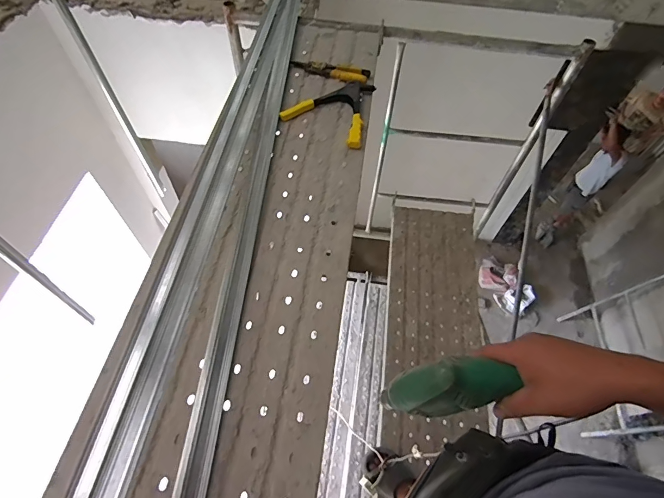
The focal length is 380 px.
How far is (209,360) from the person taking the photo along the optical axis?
2.110ft

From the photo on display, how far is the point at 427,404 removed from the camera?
435mm

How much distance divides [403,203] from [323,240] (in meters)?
1.164

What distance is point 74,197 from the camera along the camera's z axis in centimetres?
207.3

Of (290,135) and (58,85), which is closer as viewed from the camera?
(290,135)

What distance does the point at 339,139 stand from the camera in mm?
977

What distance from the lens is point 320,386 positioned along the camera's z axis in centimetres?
64.8

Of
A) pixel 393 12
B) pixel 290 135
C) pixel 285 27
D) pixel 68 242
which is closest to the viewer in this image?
pixel 290 135

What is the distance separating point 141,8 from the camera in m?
1.554

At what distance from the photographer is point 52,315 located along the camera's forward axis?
6.667 ft

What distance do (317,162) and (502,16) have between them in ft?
4.372

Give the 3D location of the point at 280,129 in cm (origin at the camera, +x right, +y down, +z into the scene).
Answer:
(-13.3, -31.1, 98.8)

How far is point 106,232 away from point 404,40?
205.8 cm

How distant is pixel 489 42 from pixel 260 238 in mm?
1038

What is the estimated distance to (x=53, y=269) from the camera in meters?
2.060

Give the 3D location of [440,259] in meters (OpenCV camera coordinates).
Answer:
(0.491, 0.046, 1.716)

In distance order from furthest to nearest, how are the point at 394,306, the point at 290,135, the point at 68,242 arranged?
the point at 68,242
the point at 394,306
the point at 290,135

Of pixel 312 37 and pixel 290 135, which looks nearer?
pixel 290 135

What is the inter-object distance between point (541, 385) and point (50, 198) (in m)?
2.271

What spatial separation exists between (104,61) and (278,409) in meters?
1.864

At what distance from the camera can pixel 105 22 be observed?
1641mm

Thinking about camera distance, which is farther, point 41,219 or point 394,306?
point 41,219

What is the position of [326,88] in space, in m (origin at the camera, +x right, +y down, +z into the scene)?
(-0.016, -0.456, 1.078)
